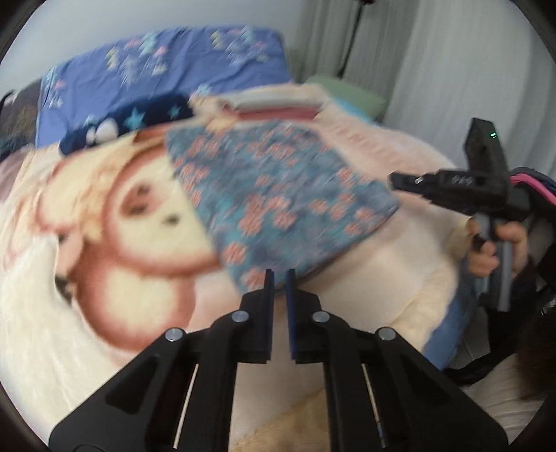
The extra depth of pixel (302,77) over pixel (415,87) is 0.511 meters.
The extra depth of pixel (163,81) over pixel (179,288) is 0.614 meters.
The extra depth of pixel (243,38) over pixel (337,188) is 0.659 meters.
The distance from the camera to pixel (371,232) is 0.237 meters.
